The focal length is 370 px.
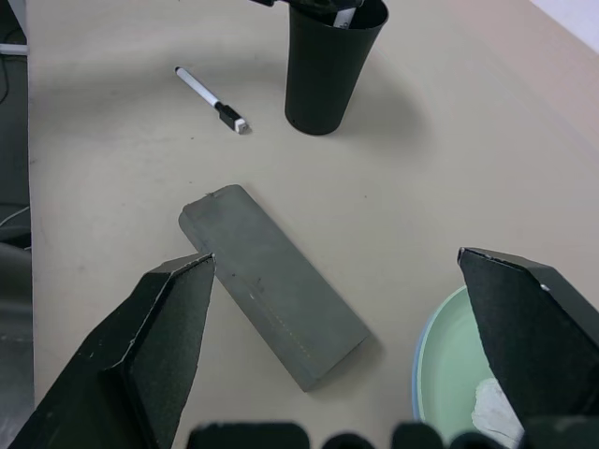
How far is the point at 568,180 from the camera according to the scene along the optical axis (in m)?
0.395

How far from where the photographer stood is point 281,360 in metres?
0.244

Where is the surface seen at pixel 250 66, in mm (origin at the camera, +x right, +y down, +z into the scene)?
(-50, -181, 419)

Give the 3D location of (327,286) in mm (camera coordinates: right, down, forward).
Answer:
(24, 44, 265)

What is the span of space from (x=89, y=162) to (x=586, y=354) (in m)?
0.358

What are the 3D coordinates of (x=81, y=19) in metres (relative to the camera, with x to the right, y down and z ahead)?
(-0.253, -0.246, 0.433)

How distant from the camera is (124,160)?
1.077 ft

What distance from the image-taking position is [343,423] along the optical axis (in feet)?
0.753

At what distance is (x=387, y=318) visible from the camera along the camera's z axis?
0.276 m

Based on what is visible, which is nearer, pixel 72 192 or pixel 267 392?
pixel 267 392

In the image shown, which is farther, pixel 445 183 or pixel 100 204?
pixel 445 183

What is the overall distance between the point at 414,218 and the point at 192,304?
0.924ft

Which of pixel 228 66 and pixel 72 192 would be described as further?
pixel 228 66

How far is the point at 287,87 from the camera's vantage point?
349mm

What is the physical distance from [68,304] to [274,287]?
0.474 ft

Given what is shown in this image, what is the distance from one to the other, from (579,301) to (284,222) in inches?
9.87

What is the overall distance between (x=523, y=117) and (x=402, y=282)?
0.303 metres

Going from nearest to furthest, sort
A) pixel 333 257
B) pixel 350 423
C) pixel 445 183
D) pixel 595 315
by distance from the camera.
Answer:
pixel 595 315
pixel 350 423
pixel 333 257
pixel 445 183

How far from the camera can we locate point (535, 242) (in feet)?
1.114

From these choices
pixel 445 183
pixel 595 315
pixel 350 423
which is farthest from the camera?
pixel 445 183

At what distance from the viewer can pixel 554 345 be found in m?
0.067

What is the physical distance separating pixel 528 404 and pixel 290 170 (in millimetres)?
287

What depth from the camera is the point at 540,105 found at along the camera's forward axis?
0.466m
